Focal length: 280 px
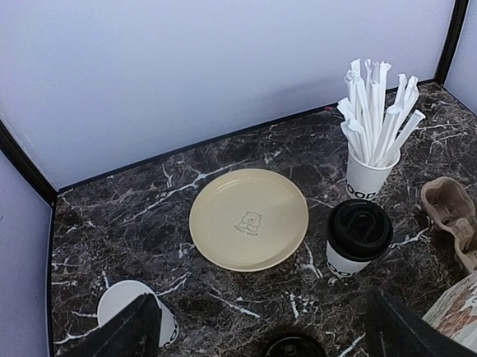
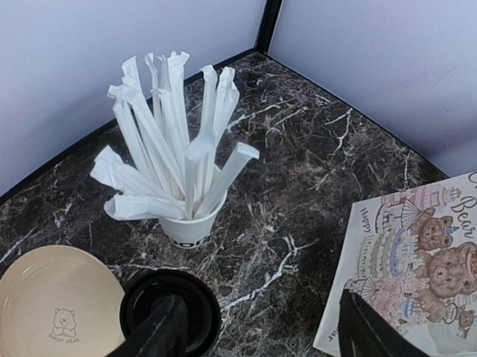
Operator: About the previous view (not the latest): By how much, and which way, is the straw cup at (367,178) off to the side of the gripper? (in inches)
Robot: right 6.8 inches
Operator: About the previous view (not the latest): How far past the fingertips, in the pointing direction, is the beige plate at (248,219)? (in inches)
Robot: 13.2 inches
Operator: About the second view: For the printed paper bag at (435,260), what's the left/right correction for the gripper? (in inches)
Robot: right 7.5 inches
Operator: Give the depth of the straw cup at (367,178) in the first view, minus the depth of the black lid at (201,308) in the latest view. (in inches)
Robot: 8.5 inches
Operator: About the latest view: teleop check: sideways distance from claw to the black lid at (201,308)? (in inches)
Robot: left 1.9 inches
